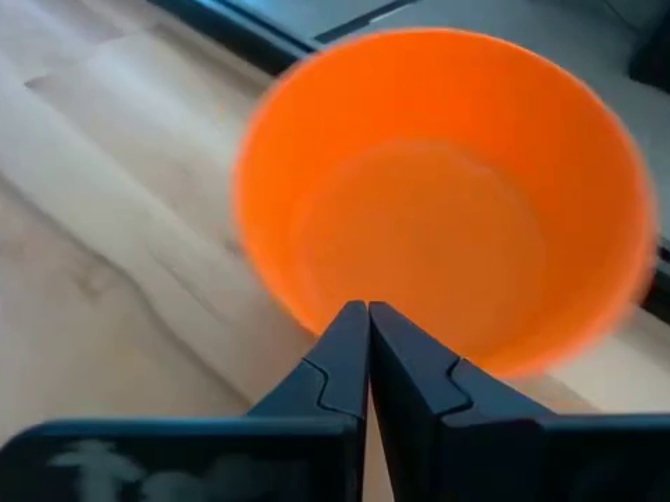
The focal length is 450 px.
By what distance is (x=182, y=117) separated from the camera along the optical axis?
224 mm

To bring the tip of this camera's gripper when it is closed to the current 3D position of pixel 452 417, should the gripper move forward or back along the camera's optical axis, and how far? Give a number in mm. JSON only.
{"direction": "back", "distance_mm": 50}

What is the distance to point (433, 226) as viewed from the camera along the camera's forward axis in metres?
0.168

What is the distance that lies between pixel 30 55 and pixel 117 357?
7.67 inches

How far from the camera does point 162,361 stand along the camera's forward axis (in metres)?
0.148

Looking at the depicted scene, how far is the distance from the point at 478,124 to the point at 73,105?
19.0 centimetres

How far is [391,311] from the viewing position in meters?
0.099

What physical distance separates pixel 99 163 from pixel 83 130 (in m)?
0.026

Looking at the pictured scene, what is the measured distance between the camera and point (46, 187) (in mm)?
187

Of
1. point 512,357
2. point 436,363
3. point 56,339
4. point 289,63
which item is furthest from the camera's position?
point 289,63

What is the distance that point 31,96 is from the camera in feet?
0.727

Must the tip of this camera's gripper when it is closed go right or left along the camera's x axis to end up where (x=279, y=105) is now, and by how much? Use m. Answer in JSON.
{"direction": "left", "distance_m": 0.029}

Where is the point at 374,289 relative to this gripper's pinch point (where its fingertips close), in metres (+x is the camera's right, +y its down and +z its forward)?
(0.003, -0.004, 0.049)

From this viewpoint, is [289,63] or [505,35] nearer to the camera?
[289,63]

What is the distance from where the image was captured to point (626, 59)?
86.44 inches

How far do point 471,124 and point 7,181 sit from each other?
0.188m

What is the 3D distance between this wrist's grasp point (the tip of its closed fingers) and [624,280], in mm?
69

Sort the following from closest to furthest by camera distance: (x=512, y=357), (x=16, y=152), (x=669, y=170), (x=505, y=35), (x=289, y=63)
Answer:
(x=512, y=357) → (x=16, y=152) → (x=289, y=63) → (x=669, y=170) → (x=505, y=35)

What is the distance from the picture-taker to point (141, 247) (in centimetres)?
17.4

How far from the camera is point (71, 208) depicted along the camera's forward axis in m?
0.182

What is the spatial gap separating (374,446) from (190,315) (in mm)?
75

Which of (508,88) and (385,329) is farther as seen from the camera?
(508,88)

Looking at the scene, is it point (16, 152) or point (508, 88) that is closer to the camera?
point (508, 88)

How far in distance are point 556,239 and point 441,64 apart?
0.072 meters

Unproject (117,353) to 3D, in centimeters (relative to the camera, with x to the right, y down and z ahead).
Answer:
(-7.1, 3.3, 14.8)

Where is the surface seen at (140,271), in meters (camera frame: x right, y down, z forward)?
(-0.072, 0.007, 0.167)

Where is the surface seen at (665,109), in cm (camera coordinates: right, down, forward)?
(145.0, -62.2, 197.3)
